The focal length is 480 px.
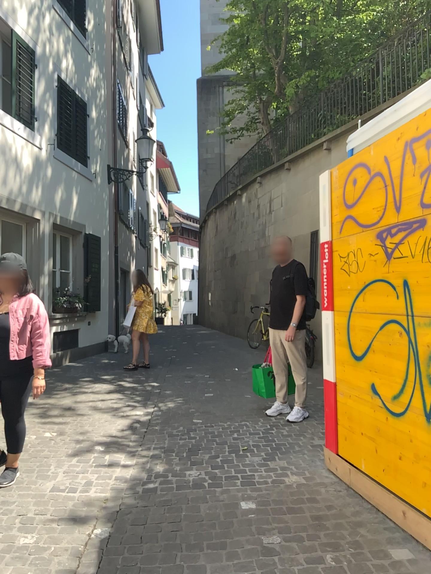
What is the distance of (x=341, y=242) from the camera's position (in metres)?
3.28

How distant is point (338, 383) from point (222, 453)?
116 centimetres

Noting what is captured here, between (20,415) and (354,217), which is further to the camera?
(20,415)

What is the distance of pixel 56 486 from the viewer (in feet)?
10.7

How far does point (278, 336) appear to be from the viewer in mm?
4980

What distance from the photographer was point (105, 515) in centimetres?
285

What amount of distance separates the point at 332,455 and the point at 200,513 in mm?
1084

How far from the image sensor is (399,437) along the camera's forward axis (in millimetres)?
2619

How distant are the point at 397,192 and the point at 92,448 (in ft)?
10.2

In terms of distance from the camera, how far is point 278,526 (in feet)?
8.69

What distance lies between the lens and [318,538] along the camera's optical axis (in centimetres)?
252

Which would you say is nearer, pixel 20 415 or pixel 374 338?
pixel 374 338

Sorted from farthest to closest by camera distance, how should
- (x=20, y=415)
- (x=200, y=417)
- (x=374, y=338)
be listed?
(x=200, y=417)
(x=20, y=415)
(x=374, y=338)

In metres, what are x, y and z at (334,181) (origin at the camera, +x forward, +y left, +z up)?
(3.34, -0.82, 0.72)

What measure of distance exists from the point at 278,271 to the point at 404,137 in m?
2.55

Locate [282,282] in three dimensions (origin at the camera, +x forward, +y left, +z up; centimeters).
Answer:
(490, -68, 3)

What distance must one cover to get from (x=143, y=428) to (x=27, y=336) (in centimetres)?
180

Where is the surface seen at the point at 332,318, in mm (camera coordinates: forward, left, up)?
(3395, -818, -234)

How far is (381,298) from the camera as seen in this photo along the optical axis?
278cm

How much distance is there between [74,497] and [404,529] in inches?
78.2

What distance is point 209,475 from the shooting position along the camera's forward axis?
11.1 ft

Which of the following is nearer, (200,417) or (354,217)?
(354,217)

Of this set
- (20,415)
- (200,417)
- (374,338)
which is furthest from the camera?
(200,417)
